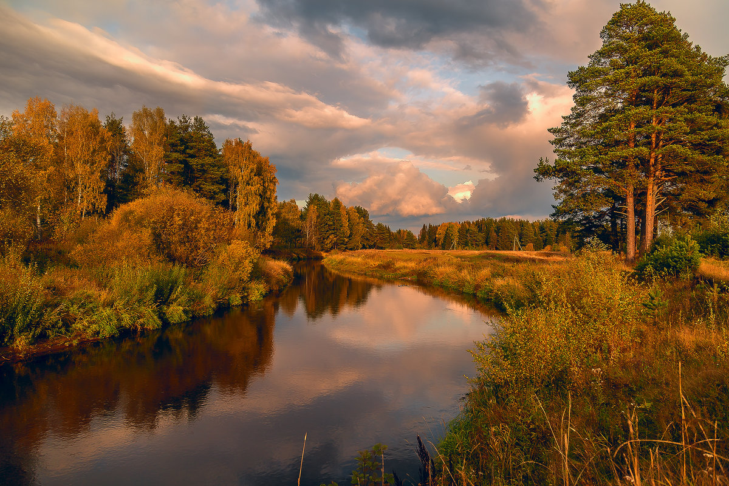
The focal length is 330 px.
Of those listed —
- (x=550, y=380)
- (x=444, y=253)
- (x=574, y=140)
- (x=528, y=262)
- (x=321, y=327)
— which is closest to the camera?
(x=550, y=380)

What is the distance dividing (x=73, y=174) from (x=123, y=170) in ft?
36.4

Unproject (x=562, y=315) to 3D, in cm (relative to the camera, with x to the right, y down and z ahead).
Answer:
(504, 185, 845)

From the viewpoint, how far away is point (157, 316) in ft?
53.0

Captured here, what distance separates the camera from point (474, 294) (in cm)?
2792

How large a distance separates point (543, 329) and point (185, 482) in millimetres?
8341

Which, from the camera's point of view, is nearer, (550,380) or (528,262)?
(550,380)

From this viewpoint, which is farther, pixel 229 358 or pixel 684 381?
pixel 229 358

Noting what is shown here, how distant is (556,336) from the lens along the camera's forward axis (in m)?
7.77

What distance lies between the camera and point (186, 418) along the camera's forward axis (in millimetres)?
8641

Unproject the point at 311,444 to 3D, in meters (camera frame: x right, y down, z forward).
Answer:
(-1.22, 4.63, 7.59)

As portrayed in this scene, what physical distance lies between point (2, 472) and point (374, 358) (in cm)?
1025

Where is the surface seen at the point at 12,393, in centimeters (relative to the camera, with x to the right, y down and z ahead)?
(-980, 420, 923)

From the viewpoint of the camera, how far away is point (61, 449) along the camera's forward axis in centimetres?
712

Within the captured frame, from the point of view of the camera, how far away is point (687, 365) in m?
6.37

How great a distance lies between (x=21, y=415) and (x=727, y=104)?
38780 millimetres

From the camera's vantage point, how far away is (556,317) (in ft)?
27.3

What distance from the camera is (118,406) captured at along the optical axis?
908 cm

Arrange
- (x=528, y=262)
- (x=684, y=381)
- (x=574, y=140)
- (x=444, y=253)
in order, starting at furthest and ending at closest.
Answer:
(x=444, y=253), (x=528, y=262), (x=574, y=140), (x=684, y=381)

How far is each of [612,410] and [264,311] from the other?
18.9 meters

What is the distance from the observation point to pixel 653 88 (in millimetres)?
21688

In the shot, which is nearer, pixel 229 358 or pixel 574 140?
pixel 229 358

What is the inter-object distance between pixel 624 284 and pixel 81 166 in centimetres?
4095
